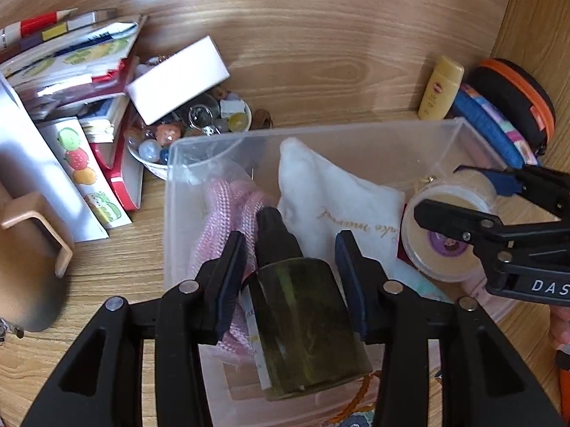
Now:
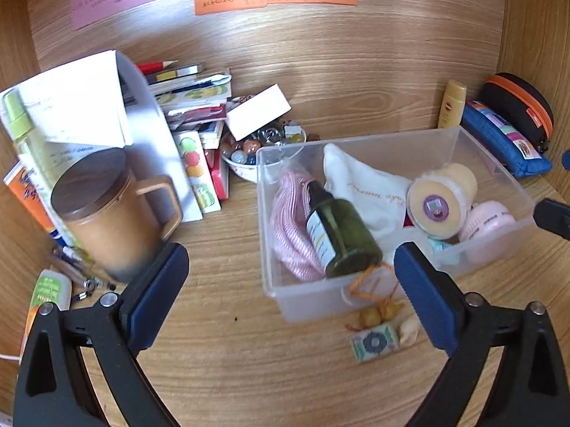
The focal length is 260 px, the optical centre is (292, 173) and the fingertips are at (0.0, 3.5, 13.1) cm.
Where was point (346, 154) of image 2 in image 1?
[315, 155]
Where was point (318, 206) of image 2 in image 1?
[271, 267]
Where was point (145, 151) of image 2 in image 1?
[12, 153]
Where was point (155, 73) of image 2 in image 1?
[43, 29]
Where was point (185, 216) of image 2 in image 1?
[84, 235]
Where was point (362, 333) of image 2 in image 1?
[337, 421]
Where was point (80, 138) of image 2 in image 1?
out of view
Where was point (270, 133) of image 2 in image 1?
[199, 112]
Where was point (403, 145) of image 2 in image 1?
[392, 139]
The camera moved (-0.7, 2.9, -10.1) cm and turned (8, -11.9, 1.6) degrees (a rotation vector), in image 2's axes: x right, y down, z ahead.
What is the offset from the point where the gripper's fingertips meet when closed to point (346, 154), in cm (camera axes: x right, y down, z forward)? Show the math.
Match in image 1: (315, 155)
Lens distortion: small
With the camera's turn undone = (315, 155) rotated by (-8, 11.9, -1.6) degrees = (371, 190)
Parallax in y = 190 - 154 = 36 px
Pixels from centre = 190 - 173 = 17 px
Depth = (focal length * move down - pixels from centre * move ahead) / parallax = (260 * 2.9 - 17 * (-10.1)) / 36 = (754 - (-171.7)) / 36 = 925.7 / 36 = 25.7 cm
Right of the camera = (x - centre x) * depth / focal length = (346 - 292) * 25.7 / 260 = 5.3 cm
Down from the camera = (y - centre y) * depth / focal length = (154 - 173) * 25.7 / 260 = -1.9 cm
From the fingertips = (right, down, depth) - fingertips = (5.3, -1.9, 25.7) - (0.0, 3.5, 13.1) = (5.3, -5.4, 12.6) cm
Between the fingers? no
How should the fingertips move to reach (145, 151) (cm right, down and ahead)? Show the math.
Match in image 1: (12, 153)
Lens distortion: significant, but it mostly cancels in the depth
With the camera's turn undone = (12, 153) rotated by (-8, 11.9, -1.6) degrees = (108, 196)
Parallax in y = 196 - 151 = 45 px
Pixels from centre = 196 - 173 = 23 px
Depth = (focal length * move down - pixels from centre * move ahead) / parallax = (260 * 2.9 - 23 * (-10.1)) / 45 = (754 - (-232.3)) / 45 = 986.3 / 45 = 21.9 cm
Right of the camera ≈ -14.0 cm
Down from the camera ≈ -2.1 cm
From the fingertips = (right, down, depth) - fingertips = (-14.0, -2.1, 21.9) - (0.0, 3.5, 13.1) = (-14.0, -5.6, 8.8) cm
Between the fingers? no
